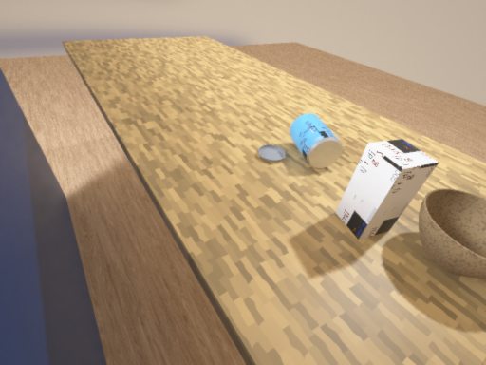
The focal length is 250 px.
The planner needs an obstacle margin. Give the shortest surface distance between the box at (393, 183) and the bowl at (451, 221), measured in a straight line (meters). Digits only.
0.015
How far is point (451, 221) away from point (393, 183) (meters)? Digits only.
0.177
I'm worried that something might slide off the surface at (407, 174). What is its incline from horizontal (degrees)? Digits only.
90
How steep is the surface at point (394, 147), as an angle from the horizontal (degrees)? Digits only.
0
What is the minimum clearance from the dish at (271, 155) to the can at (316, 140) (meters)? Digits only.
0.028
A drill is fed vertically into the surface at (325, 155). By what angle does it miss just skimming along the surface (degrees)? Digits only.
0
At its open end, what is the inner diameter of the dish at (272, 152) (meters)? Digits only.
0.057
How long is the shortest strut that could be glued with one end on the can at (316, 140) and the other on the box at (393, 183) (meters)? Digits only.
0.107
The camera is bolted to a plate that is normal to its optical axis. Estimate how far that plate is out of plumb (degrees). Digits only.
40
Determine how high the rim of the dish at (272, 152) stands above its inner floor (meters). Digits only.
0.007
